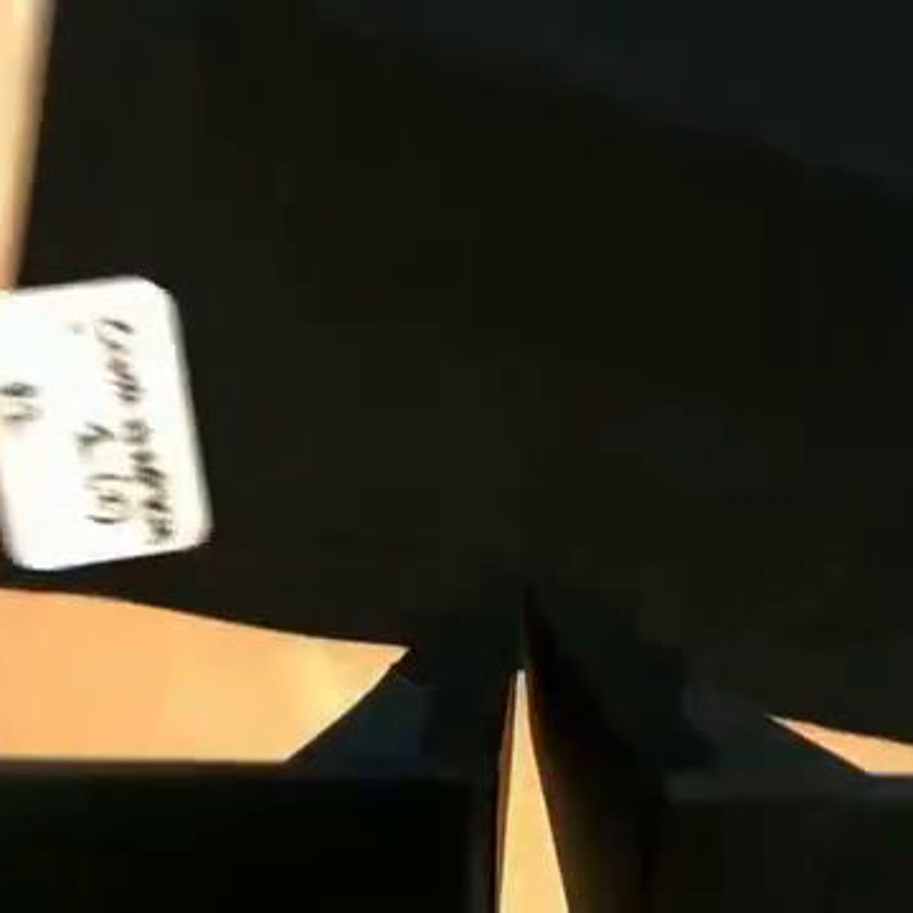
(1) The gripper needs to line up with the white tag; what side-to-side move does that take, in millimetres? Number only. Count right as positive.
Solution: -77
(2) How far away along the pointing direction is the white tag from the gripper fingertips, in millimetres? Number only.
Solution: 50
